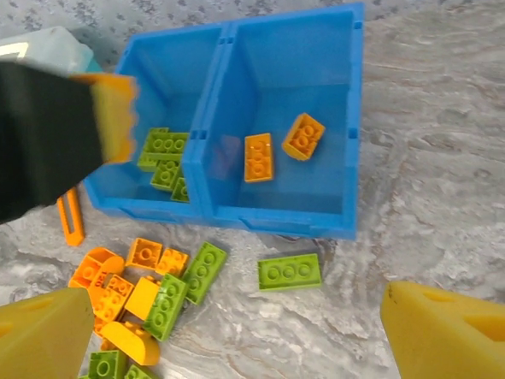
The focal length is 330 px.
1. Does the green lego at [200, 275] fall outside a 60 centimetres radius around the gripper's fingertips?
no
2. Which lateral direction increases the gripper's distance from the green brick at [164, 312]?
right
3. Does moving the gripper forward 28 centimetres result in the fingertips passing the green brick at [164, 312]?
yes
